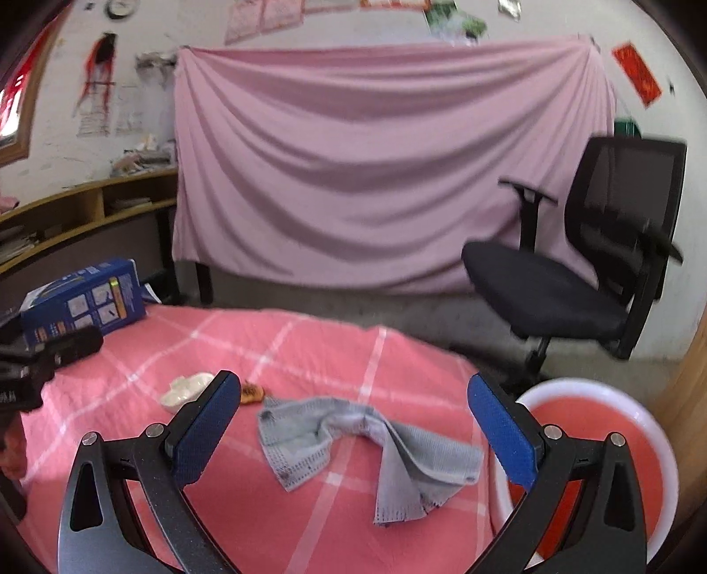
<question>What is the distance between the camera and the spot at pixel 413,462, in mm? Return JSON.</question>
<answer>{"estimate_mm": 136}</answer>
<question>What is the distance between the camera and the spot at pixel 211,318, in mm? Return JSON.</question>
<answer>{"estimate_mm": 313}</answer>
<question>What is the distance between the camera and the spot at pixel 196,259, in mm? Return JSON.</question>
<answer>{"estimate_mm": 1094}</answer>
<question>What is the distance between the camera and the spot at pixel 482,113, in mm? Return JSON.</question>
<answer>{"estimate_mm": 706}</answer>
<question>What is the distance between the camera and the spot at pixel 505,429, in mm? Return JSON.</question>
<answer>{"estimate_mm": 70}</answer>
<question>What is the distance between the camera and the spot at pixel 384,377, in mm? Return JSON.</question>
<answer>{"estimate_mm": 246}</answer>
